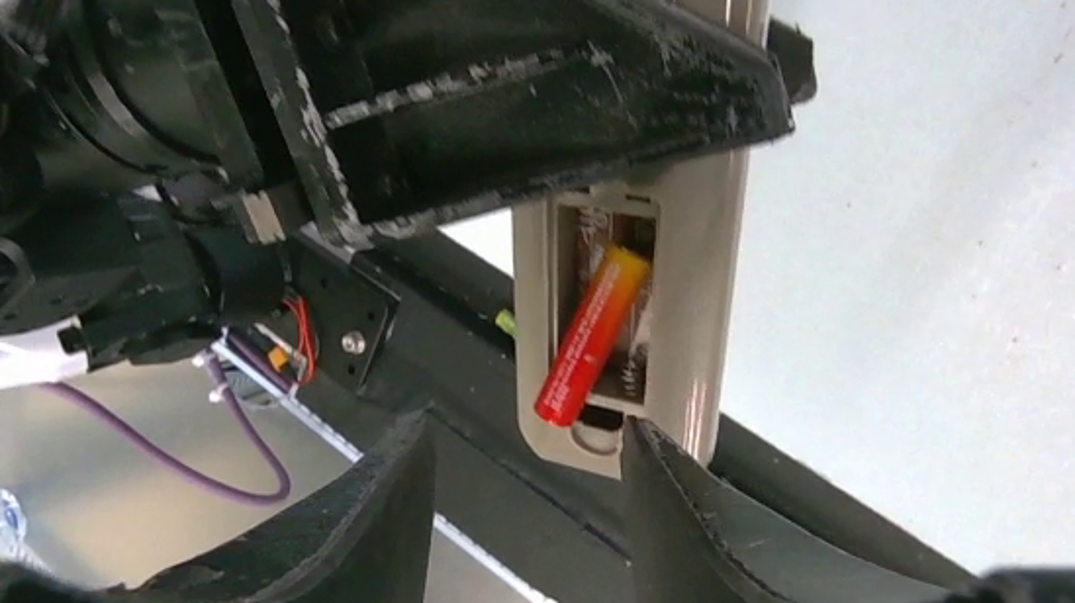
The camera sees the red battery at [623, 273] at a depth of 15.9 cm.
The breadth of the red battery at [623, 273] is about 1.1 cm.
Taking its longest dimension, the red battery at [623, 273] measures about 4.2 cm.
